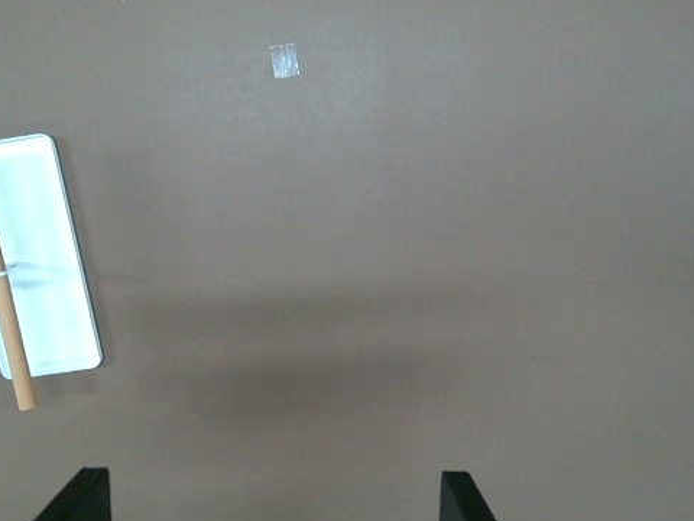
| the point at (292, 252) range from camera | 56.0 cm |
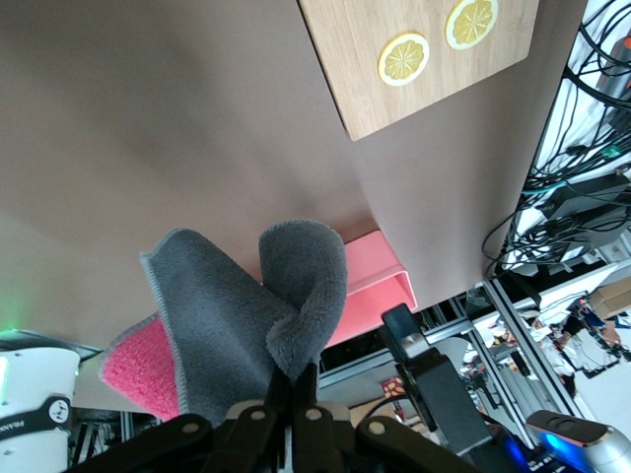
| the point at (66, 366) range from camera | 67.0 cm |
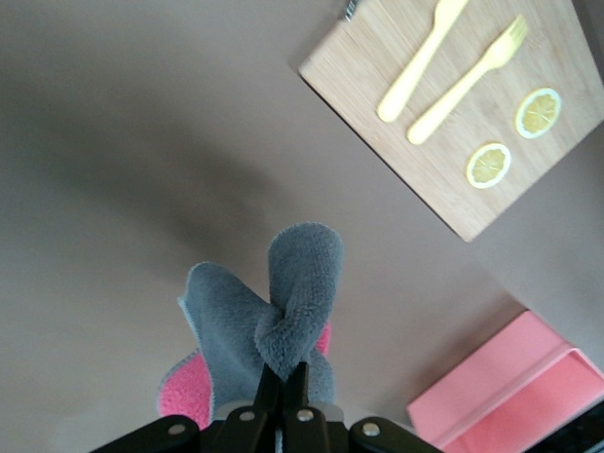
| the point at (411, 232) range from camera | 51.9 cm |
